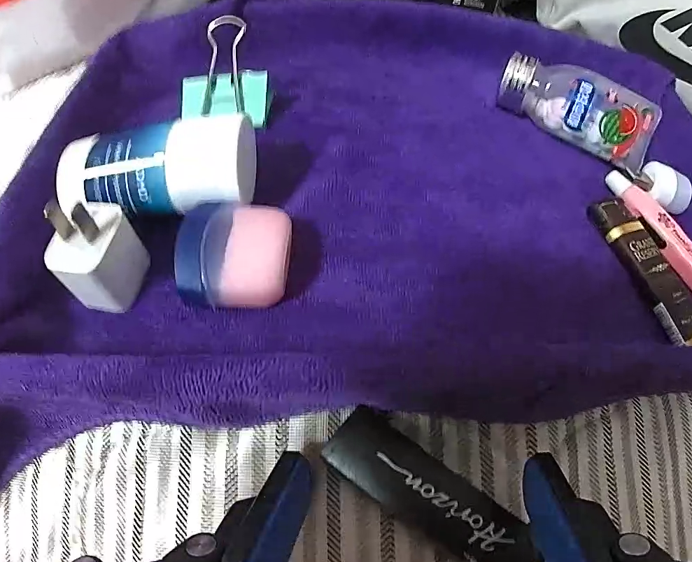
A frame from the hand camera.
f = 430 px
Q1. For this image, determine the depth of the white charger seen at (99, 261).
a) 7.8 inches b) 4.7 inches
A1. b)

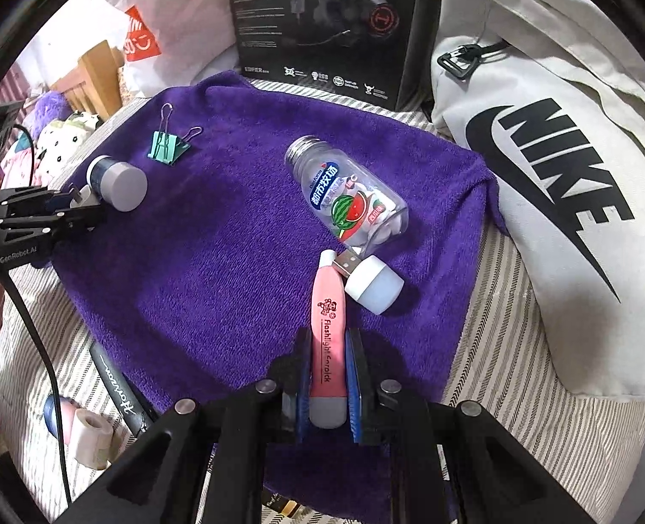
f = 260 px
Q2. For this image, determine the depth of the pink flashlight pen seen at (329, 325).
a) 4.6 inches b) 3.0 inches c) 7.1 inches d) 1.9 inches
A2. a)

